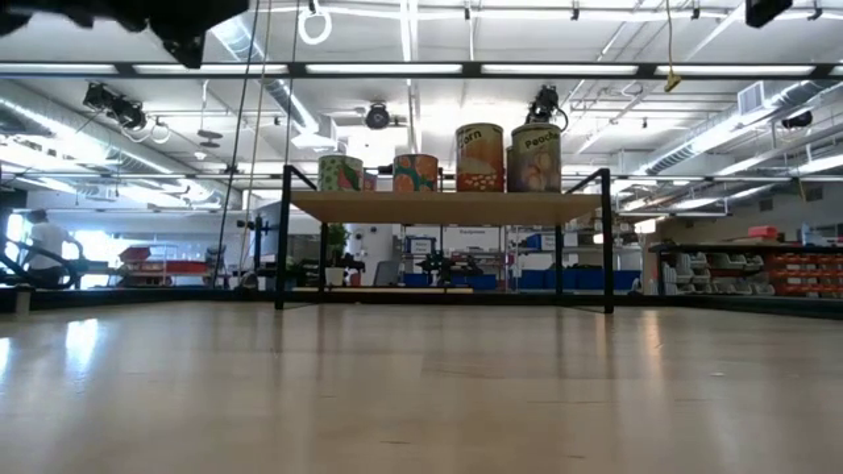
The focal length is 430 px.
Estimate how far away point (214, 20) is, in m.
0.370
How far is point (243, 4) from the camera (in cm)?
36.5
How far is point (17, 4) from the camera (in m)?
0.352
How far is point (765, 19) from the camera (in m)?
0.449
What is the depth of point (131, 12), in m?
0.359
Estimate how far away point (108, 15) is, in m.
0.356
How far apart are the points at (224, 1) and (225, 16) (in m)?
0.011
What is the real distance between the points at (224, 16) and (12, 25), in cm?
21.0
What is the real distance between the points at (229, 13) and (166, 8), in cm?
5.8
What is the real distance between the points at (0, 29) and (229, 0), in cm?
19.2
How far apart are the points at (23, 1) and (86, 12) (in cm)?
4.7
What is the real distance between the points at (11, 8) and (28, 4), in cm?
3.3
